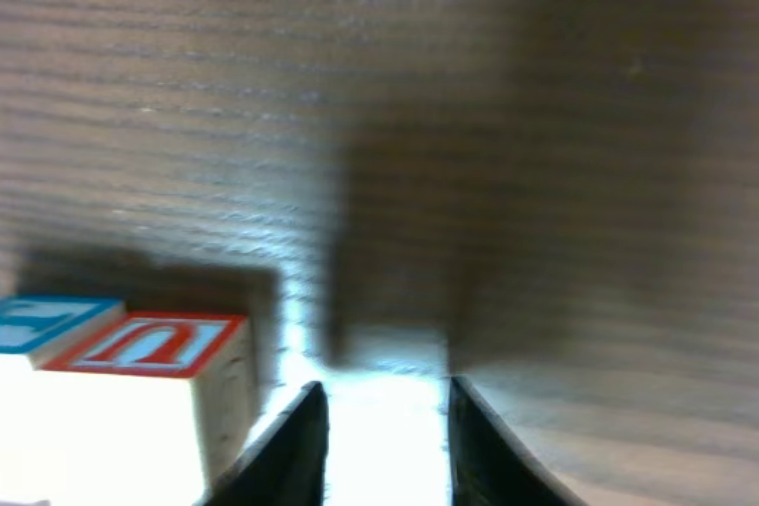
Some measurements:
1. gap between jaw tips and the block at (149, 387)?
4 centimetres
